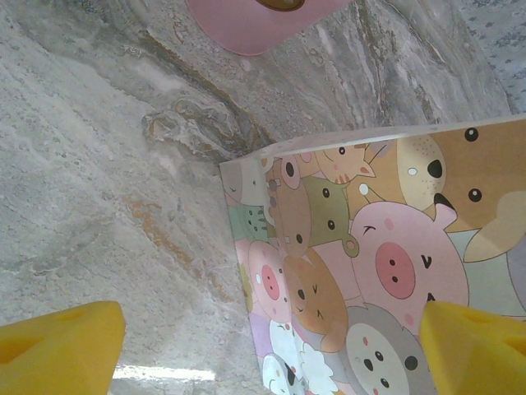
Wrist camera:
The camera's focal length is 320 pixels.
Q1. Toward the bag seen at (360, 226), does the pink straw cup seen at (247, 28) need to move up or down in the image?
A: down
B: up
A1. A

Q2. Which sideways direction is away from the bag seen at (360, 226) for the gripper, left or right?
A: left
B: right
A2. A

Q3. In the frame, are the jaws right or left of the pink straw cup seen at (247, 28)?
A: left
B: right
A3. B

